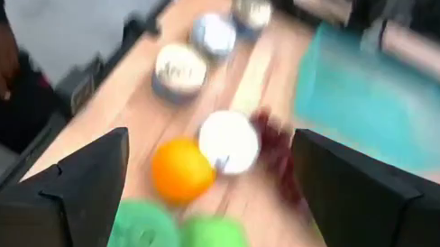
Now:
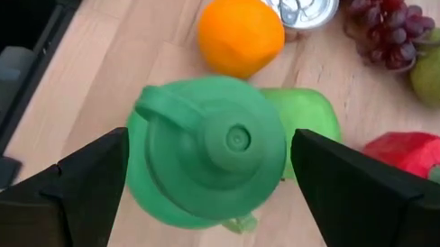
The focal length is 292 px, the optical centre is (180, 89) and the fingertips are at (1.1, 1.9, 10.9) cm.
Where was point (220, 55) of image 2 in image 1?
[164, 184]
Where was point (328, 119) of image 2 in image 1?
[243, 246]
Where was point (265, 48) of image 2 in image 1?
[199, 183]
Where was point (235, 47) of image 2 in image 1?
[177, 179]
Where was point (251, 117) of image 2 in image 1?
[162, 240]
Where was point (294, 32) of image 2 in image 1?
[225, 174]
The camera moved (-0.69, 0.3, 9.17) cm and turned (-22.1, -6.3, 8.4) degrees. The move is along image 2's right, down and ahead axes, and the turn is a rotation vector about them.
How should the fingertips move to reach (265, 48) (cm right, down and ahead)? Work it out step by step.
Match in image 1: (199, 183)
Lens distortion: small
With the camera's turn undone = (199, 183) rotated by (22.1, 6.3, -8.4) degrees = (235, 62)
Disparity in x = 235 - 265 = -30 px
Pixels from centre = 235 - 180 = 55 px
Depth = (focal length * move right - pixels from centre * move ahead) / disparity = (292 * (-0.69) - 55 * 9.17) / (-30) = (-201.48 - 504.35) / (-30) = -705.83 / (-30) = 23.5 cm
Right of the camera = (x - centre x) * depth / focal length = (265 - 180) * 23.5 / 292 = 6.8 cm
Down from the camera = (y - centre y) * depth / focal length = (48 - 89) * 23.5 / 292 = -3.3 cm
Offset = (right, down, depth) - fingertips = (6.8, -3.3, 23.5) - (1.1, 1.9, 10.9) = (5.7, -5.2, 12.6) cm
Would the fingertips close on that exact spot? no
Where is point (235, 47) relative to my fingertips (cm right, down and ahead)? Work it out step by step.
Match in image 1: (177, 179)
Lens distortion: small
With the camera's turn undone = (177, 179) rotated by (22.1, 6.3, -8.4) degrees = (214, 61)
Disparity in x = 214 - 235 = -21 px
Pixels from centre = 214 - 180 = 34 px
Depth = (focal length * move right - pixels from centre * move ahead) / disparity = (292 * (-0.69) - 34 * 9.17) / (-21) = (-201.48 - 311.78) / (-21) = -513.26 / (-21) = 24.4 cm
Right of the camera = (x - centre x) * depth / focal length = (235 - 180) * 24.4 / 292 = 4.6 cm
Down from the camera = (y - centre y) * depth / focal length = (47 - 89) * 24.4 / 292 = -3.5 cm
Offset = (right, down, depth) - fingertips = (4.6, -3.5, 24.4) - (1.1, 1.9, 10.9) = (3.5, -5.4, 13.5) cm
Would the fingertips close on that exact spot? no
